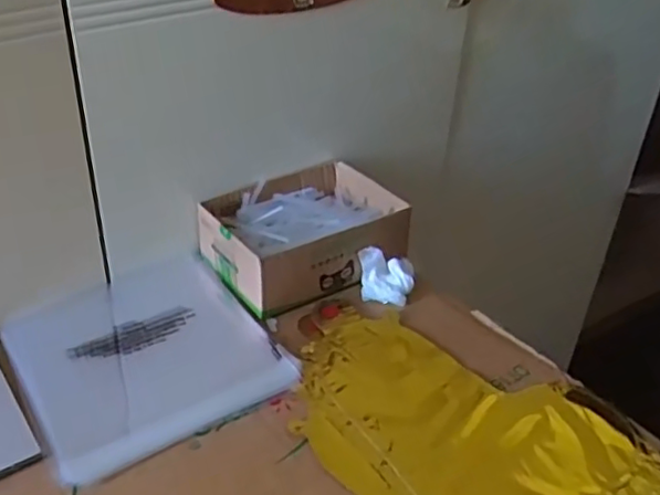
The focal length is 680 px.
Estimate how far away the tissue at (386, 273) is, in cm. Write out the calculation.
Opposite edges: (378, 248), (378, 303)
True span ≈ 5.4 cm
Span in pixels = 303 - 248 = 55 px
Depth = focal length × true span / span in pixels = 680 × 5.4 / 55 = 66.8 cm
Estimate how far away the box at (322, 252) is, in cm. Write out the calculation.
Opposite edges: (216, 272), (408, 202)
True span ≈ 21.5 cm
Span in pixels = √((408 - 216)² + (272 - 202)²) = 204 px
Depth = focal length × true span / span in pixels = 680 × 21.5 / 204 = 71.7 cm
